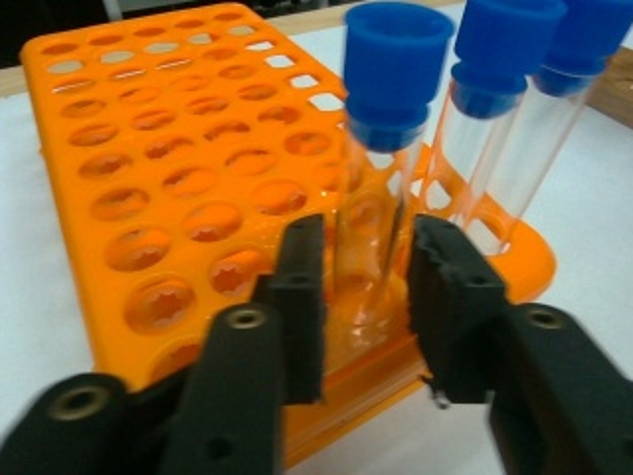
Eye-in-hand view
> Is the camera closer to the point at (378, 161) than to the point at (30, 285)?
yep
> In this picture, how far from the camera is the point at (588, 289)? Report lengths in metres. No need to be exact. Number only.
0.17
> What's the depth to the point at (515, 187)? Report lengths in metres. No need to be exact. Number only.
0.09
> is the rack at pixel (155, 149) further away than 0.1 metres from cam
yep
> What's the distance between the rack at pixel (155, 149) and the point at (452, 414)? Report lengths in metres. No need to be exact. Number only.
0.14
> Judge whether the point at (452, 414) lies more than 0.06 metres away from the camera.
yep
